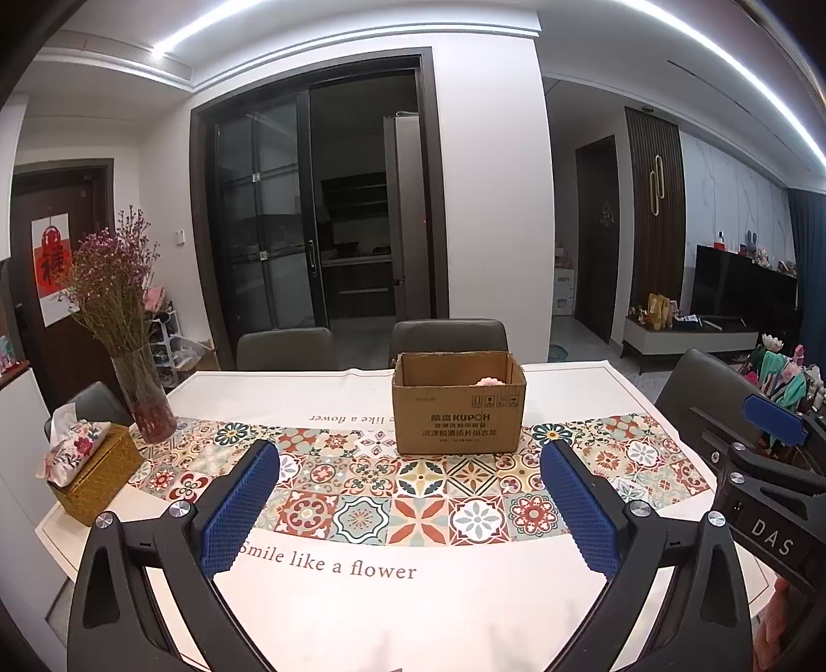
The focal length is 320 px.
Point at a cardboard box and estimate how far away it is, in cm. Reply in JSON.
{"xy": [443, 414], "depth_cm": 53.2}
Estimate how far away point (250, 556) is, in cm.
35.6
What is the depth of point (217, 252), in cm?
170.8
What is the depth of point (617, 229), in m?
2.356
